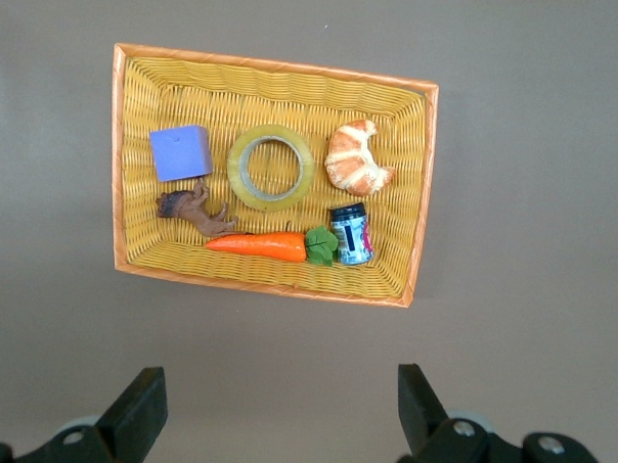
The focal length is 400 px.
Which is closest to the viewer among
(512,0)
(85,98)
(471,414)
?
(512,0)

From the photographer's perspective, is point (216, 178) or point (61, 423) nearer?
point (216, 178)

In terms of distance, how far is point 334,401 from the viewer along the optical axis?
1.962 ft

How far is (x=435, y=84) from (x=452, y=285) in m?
0.278

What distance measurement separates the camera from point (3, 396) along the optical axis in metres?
0.609

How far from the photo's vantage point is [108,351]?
0.593 m

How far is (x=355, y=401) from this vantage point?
23.52 inches

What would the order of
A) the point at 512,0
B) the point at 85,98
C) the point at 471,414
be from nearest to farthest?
the point at 512,0
the point at 85,98
the point at 471,414

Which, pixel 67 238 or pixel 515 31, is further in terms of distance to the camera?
pixel 67 238

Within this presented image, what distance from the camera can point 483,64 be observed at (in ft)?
1.694

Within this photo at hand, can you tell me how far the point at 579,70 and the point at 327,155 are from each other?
351mm

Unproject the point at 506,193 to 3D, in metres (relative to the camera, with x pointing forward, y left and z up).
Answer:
(0.544, -0.274, 0.052)

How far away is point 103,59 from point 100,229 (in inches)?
9.18

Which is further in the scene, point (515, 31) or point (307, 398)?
point (307, 398)

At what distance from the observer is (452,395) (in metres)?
0.594

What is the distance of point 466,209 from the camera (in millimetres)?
549

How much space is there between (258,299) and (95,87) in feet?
1.213

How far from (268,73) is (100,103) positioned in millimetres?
249

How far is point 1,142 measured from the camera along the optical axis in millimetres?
549

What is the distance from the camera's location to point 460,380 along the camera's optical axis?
590mm

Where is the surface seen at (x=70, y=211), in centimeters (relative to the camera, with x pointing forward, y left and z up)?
(56.2, 34.2, 2.9)

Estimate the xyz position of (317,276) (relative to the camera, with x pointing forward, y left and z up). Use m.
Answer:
(0.542, -0.012, -0.061)

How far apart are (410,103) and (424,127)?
0.125ft
